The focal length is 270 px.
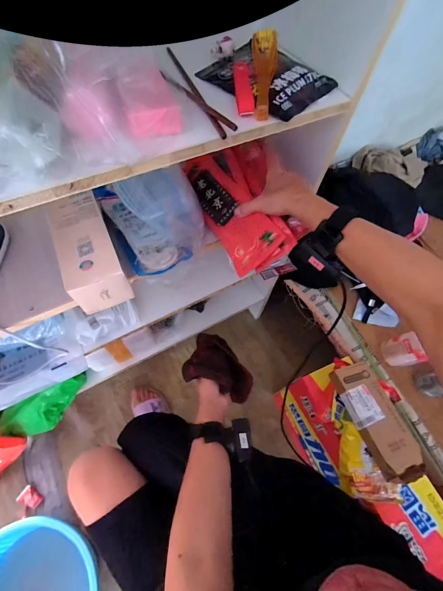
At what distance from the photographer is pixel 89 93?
236mm

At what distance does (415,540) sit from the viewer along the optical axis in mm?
545

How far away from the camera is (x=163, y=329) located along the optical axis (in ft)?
2.706

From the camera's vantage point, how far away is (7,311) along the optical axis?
1.394 feet

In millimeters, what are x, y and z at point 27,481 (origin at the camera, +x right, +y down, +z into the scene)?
(-595, 570, 817)

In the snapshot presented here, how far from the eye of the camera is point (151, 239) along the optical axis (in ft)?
1.532

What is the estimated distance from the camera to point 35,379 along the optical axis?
570mm

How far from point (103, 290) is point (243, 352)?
71.9cm

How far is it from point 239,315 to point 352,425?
0.637 meters

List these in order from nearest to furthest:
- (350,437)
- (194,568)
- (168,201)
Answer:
(194,568) → (168,201) → (350,437)

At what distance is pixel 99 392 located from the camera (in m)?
0.945

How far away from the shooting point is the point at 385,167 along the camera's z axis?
1.001 metres

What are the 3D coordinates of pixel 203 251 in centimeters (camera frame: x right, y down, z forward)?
(-3.4, -8.1, 48.8)

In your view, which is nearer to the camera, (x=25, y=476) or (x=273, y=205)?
(x=273, y=205)

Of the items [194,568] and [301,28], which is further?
[301,28]

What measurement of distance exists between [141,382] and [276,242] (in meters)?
0.764

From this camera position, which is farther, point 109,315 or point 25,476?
point 25,476

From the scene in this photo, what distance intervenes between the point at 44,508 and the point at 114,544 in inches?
24.77

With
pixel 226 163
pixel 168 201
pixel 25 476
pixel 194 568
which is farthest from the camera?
pixel 25 476

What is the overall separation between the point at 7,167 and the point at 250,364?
0.894m

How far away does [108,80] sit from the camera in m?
0.243

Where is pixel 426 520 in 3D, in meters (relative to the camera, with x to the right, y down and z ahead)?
(0.439, 0.480, 0.569)

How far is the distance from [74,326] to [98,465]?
285 mm
